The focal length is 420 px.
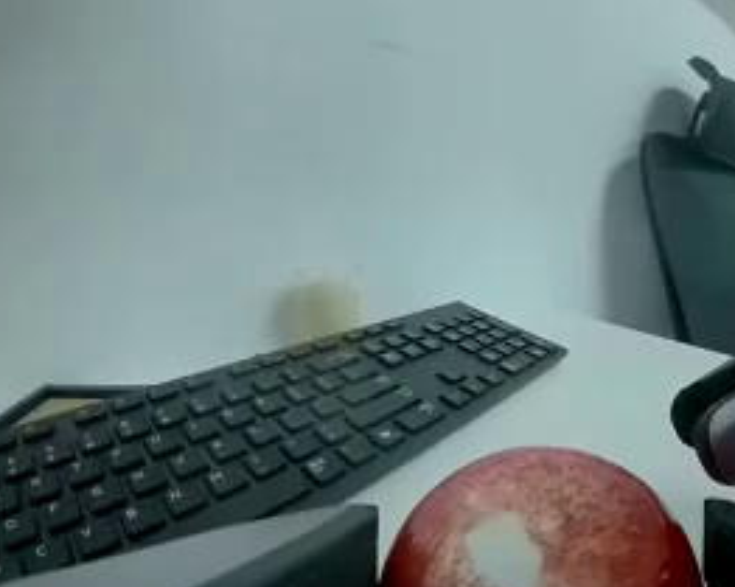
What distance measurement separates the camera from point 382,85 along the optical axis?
39.1 centimetres

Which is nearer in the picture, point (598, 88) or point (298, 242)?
point (298, 242)

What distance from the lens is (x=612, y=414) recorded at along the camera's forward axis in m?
0.242

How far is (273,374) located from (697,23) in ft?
2.953

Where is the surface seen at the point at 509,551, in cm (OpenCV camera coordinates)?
(2.1, 4.4, 6.3)

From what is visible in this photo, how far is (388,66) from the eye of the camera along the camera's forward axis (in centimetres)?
38.8

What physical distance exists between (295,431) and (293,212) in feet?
0.696

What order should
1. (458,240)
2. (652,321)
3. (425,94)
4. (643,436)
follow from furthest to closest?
(652,321) → (458,240) → (425,94) → (643,436)

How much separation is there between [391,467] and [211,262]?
0.235 m

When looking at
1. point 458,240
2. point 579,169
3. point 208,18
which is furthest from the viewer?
point 579,169

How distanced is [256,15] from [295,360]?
0.279 m

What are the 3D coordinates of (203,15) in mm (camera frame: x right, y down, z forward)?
(-146, -215, 328)

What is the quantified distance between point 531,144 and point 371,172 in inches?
8.05

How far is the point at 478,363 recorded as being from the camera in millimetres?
301

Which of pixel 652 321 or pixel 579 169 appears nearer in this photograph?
pixel 579 169

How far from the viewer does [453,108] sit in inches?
16.52

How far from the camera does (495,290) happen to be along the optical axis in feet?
1.567

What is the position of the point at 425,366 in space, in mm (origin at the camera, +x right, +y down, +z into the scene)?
(38, 50, 294)

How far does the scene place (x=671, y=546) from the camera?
56 mm

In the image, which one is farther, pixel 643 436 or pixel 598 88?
pixel 598 88

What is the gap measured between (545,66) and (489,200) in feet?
0.624

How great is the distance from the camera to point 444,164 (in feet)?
1.405

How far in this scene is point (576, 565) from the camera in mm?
57
